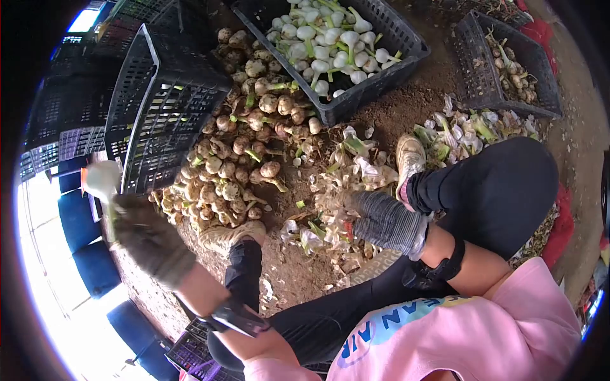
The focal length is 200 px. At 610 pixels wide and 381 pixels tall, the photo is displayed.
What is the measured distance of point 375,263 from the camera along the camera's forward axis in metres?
0.452

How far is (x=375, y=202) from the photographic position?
0.236 m

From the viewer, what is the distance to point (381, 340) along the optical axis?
6.73 inches

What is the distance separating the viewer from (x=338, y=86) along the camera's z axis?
50.4cm

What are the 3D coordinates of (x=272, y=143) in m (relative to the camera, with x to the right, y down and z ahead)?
(-0.149, -0.166, 0.596)

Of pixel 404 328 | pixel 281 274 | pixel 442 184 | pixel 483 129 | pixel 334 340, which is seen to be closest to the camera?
pixel 404 328

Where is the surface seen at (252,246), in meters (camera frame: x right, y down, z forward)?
(-0.200, 0.149, 0.551)

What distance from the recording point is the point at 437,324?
0.150m

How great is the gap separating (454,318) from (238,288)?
0.481 m

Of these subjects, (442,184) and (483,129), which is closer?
(442,184)

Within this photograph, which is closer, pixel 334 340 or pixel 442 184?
pixel 334 340

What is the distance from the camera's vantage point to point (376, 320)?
0.215 m

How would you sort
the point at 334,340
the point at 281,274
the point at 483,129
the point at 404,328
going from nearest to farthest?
the point at 404,328, the point at 334,340, the point at 483,129, the point at 281,274

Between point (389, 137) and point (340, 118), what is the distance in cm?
16.1

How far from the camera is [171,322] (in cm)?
84.6

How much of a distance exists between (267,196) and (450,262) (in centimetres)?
56.8

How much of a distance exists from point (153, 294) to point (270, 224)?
1.080m

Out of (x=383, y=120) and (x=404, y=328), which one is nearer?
(x=404, y=328)

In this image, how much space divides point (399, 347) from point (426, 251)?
0.119 metres

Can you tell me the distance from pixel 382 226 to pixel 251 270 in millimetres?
418

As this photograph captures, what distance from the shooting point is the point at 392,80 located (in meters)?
0.492

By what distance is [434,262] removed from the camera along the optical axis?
0.216 metres

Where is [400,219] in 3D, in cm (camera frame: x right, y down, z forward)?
(9.6, 2.7, 21.9)
